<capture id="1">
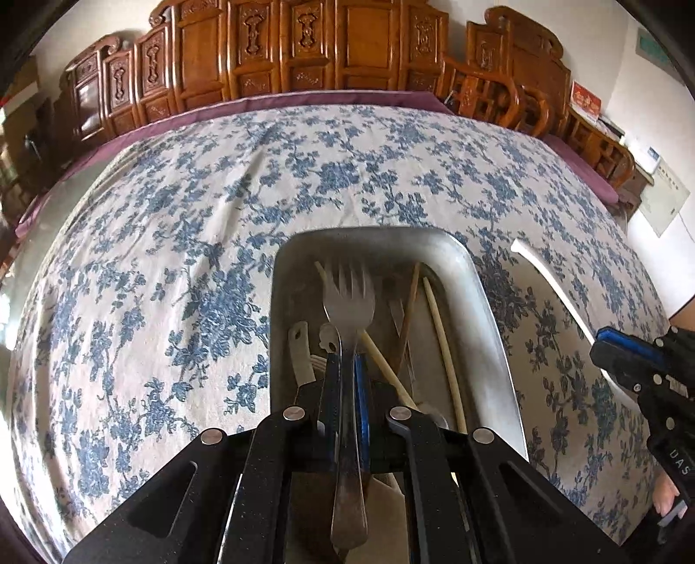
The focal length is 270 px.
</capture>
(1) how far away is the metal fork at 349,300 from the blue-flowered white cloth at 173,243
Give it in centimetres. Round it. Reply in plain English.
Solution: Looks like 20 centimetres.
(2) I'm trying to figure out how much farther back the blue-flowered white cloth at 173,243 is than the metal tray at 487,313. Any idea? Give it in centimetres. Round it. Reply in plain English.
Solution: by 9 centimetres
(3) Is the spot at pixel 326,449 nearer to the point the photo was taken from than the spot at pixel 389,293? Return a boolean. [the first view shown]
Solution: True
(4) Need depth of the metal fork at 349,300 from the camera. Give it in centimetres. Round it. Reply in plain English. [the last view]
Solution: Maybe 14 centimetres.
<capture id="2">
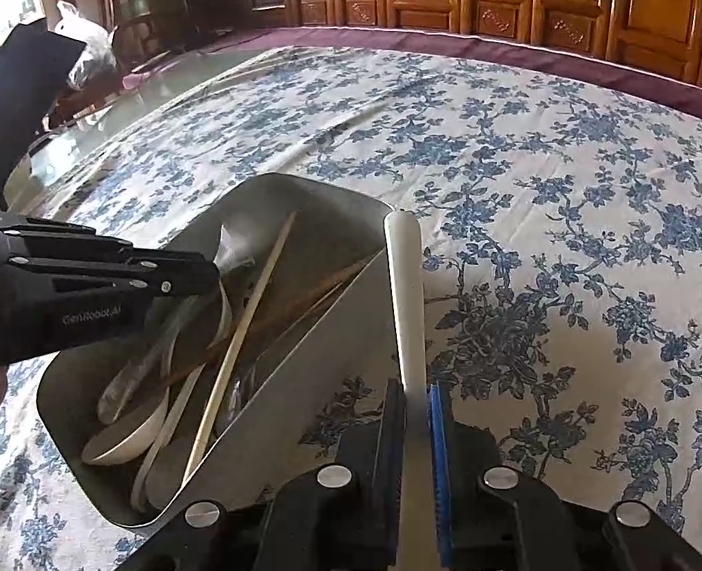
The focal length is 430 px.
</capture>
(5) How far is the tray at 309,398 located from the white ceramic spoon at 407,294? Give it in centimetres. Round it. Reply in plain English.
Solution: They're about 8 centimetres apart.
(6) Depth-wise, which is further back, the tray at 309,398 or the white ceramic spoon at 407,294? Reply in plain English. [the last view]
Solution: The tray, by depth.
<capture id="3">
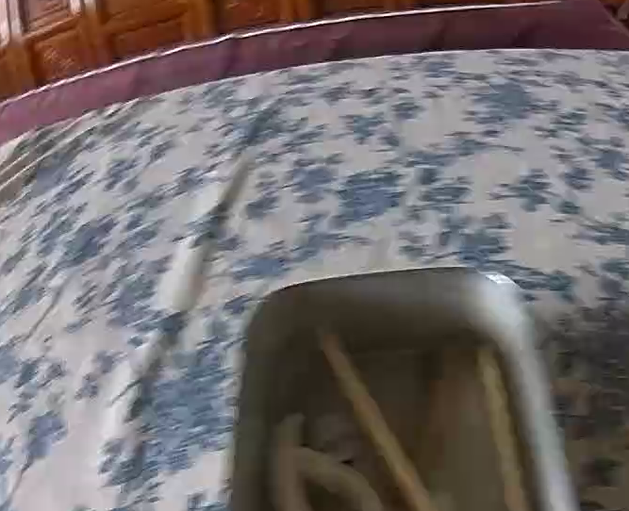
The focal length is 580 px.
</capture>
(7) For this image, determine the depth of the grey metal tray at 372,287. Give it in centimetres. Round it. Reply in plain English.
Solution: 27 centimetres or so.
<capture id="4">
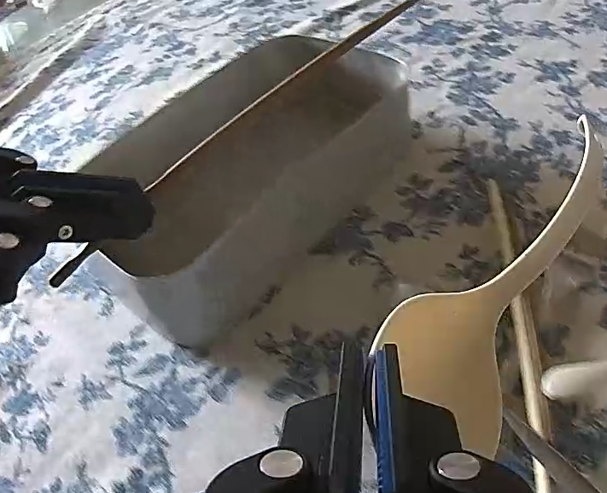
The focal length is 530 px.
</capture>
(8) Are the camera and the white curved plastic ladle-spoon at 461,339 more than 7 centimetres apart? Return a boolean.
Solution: True
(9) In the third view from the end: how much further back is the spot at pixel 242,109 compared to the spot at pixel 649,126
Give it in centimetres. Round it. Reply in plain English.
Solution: by 14 centimetres
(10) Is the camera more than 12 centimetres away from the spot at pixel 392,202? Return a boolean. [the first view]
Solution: True
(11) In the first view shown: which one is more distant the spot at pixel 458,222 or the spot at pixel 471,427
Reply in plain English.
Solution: The spot at pixel 458,222 is further away.
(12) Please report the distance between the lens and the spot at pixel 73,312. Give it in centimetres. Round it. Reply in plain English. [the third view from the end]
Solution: The depth is 12 centimetres.
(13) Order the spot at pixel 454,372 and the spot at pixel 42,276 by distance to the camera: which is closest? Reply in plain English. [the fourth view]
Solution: The nearer one is the spot at pixel 454,372.
